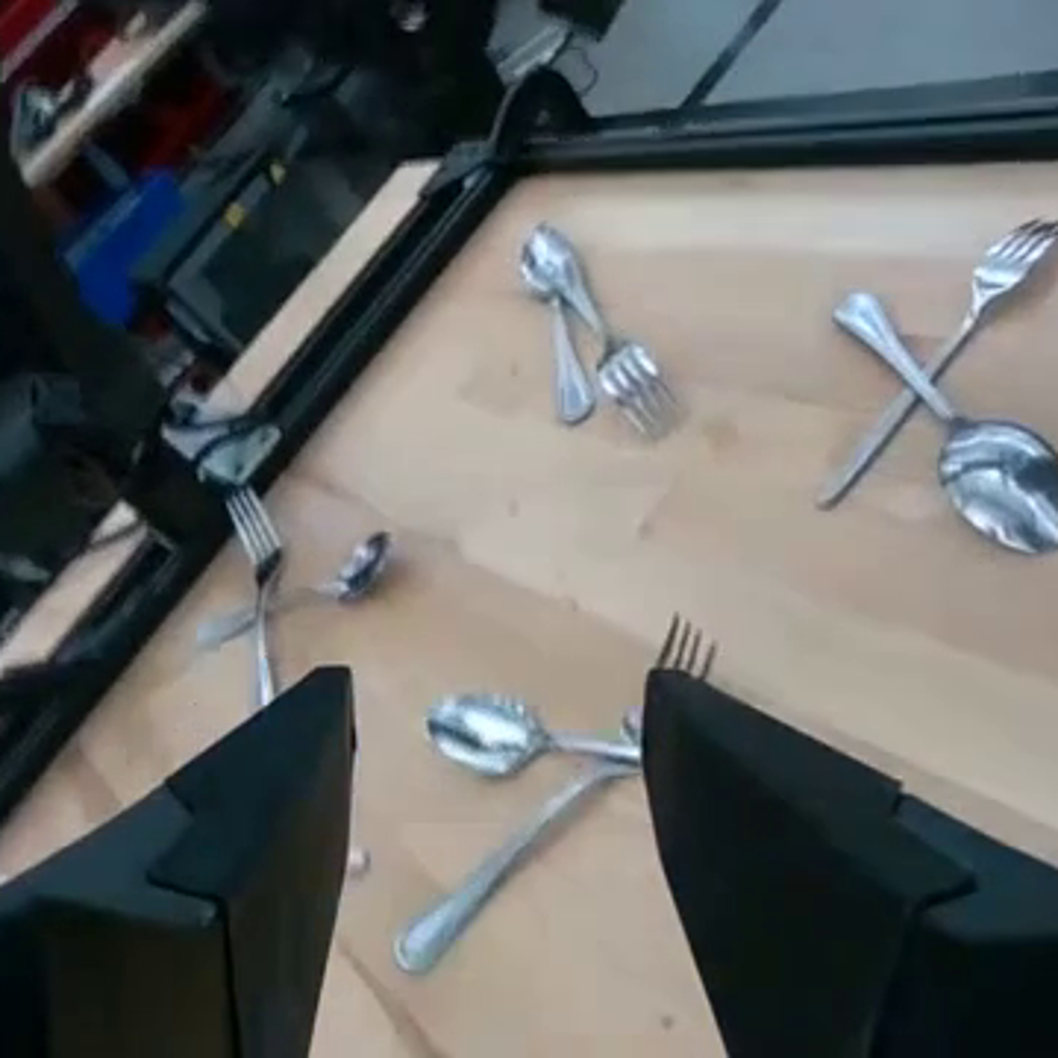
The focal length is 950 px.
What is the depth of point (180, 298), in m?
2.31
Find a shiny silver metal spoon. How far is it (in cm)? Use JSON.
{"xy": [489, 736], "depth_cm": 43.5}
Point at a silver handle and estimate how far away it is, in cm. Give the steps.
Position in the image: (439, 927)
Edges: (399, 966), (612, 764)
Apparent size = sqrt((612 - 399)**2 + (966 - 764)**2) = 294 px
Physical size ~ 12.6 cm
Depth = focal length * physical size / apparent size = 950 * 12.6 / 294 = 40.7 cm
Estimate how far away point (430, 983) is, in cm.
39.2
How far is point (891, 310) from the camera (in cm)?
45.4
